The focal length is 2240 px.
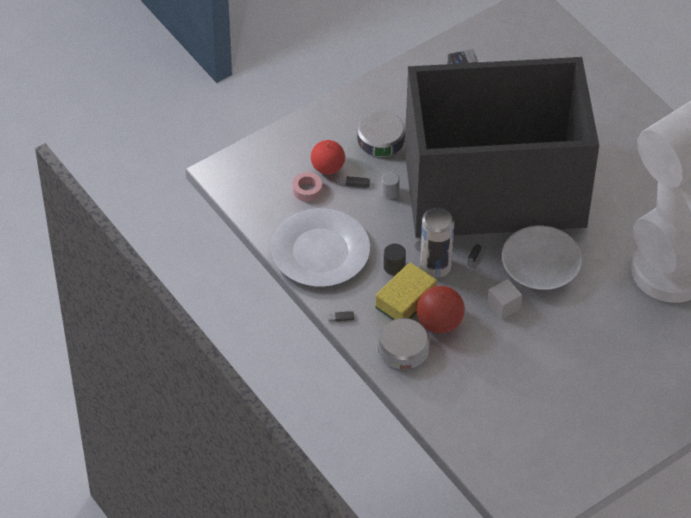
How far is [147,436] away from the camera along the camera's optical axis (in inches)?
156.12

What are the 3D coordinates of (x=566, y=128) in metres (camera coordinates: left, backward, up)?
(-0.390, -3.971, 0.231)

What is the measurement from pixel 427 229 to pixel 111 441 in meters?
0.836

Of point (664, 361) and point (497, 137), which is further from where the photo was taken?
point (497, 137)

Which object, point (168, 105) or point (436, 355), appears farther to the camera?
point (168, 105)

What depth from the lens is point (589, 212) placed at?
3864 mm

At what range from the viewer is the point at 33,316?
190.06 inches

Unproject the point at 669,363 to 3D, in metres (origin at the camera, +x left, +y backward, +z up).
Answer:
(-0.538, -3.723, -0.173)

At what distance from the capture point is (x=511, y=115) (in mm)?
3932

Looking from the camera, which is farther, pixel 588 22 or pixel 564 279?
pixel 588 22

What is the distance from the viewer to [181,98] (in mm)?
5211

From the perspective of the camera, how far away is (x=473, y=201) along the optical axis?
3815 mm

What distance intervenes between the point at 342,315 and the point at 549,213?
1.330ft

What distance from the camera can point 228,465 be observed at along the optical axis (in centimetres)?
363.0

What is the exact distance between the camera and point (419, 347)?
3.697m

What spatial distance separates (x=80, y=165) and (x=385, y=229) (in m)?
1.378

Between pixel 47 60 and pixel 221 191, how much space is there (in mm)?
1466
